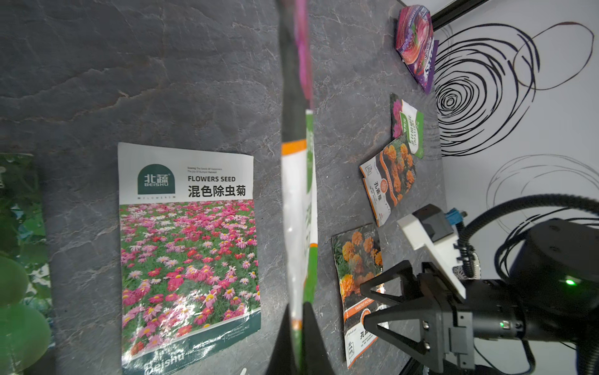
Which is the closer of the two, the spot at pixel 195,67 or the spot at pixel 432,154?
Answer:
the spot at pixel 195,67
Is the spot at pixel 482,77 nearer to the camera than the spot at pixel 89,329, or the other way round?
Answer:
the spot at pixel 89,329
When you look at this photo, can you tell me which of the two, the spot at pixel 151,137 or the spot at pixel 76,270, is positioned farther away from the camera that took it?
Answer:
the spot at pixel 151,137
